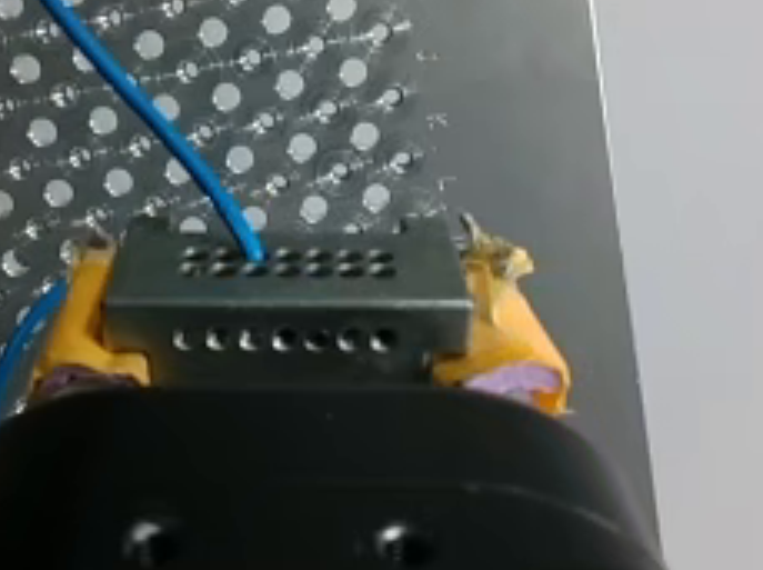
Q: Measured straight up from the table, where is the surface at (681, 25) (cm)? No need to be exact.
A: 0 cm
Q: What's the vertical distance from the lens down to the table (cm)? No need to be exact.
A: 32 cm
